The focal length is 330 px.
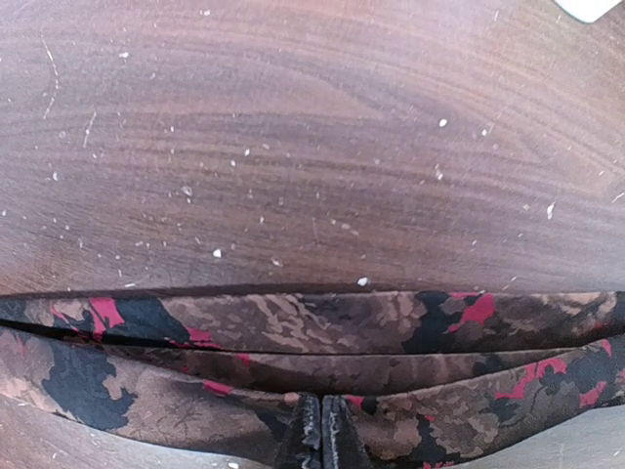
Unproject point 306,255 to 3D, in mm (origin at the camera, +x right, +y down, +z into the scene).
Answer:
(-4, 9, 121)

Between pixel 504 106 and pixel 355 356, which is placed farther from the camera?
pixel 504 106

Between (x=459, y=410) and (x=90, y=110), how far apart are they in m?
0.210

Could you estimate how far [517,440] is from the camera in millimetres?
108

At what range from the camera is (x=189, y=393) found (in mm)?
105

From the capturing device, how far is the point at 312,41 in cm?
13.9

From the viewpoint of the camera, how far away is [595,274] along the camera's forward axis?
4.97 inches

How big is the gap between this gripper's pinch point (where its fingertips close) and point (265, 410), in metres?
0.025

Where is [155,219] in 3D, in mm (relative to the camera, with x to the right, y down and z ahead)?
(-63, -5, 120)

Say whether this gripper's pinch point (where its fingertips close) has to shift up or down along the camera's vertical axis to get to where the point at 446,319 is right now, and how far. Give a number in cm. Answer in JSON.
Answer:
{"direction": "up", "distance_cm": 2.2}

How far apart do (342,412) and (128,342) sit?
0.277 feet

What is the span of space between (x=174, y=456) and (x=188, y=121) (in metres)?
0.138

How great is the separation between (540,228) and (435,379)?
3.27 inches

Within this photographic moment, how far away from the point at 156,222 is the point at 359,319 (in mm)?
86

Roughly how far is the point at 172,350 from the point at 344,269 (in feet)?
0.232

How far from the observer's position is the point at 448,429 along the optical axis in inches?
4.25

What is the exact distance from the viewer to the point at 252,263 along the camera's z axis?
120mm

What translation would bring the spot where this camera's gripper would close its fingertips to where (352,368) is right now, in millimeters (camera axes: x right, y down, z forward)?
(11, -6, 19)

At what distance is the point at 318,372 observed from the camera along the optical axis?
0.361ft

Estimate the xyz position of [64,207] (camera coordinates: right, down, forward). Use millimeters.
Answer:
(-113, -11, 119)

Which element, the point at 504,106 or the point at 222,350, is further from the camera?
the point at 504,106

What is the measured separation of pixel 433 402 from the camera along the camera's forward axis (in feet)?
0.358

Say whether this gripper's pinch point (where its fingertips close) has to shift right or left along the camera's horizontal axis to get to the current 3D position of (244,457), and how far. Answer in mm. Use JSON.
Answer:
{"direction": "left", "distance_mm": 29}

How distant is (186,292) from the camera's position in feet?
0.381

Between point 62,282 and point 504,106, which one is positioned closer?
point 62,282
